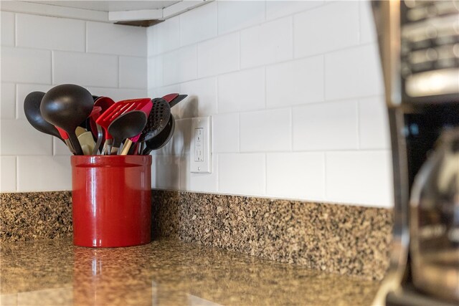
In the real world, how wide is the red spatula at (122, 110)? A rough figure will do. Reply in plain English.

From the image, the width of the red spatula at (122, 110) is estimated at 8 centimetres.

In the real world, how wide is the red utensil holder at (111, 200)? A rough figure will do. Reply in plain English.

From the image, the width of the red utensil holder at (111, 200) is estimated at 15 centimetres.

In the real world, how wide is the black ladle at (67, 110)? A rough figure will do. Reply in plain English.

From the image, the width of the black ladle at (67, 110) is estimated at 10 centimetres.

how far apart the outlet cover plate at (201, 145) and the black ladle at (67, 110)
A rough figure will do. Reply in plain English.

The black ladle at (67, 110) lies at a distance from the outlet cover plate at (201, 145) of about 28 centimetres.

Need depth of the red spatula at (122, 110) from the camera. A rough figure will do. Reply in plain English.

The distance between the lens and the red spatula at (122, 110) is 174 centimetres.

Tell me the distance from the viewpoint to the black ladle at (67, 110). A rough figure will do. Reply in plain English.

Looking through the camera, the black ladle at (67, 110) is about 169 centimetres away.

